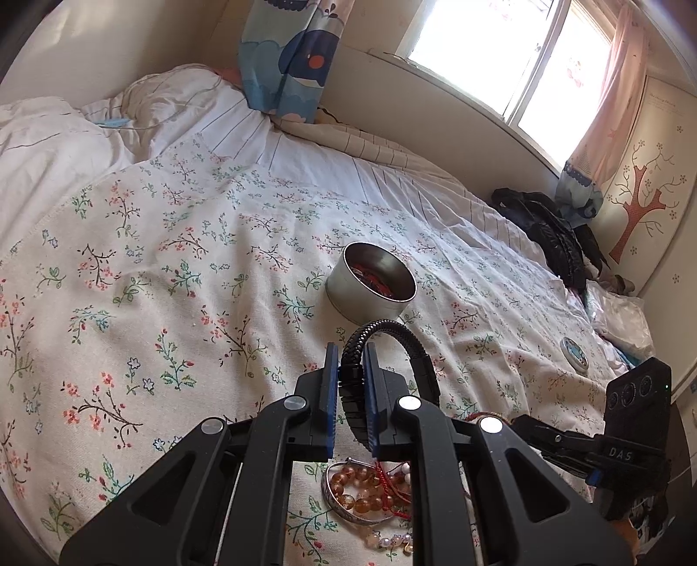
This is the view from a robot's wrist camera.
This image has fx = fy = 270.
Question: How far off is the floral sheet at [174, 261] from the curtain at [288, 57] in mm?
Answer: ~808 mm

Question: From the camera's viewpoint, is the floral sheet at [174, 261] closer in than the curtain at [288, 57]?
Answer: yes

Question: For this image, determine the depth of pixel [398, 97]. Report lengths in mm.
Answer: ~880 mm

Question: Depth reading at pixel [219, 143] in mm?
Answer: ~501 mm

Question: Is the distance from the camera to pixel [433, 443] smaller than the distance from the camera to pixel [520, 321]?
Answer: yes

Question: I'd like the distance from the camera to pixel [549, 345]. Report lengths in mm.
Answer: ~397 mm

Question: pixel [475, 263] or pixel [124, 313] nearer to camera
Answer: pixel [124, 313]

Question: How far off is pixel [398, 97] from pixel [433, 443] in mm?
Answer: ~1156 mm

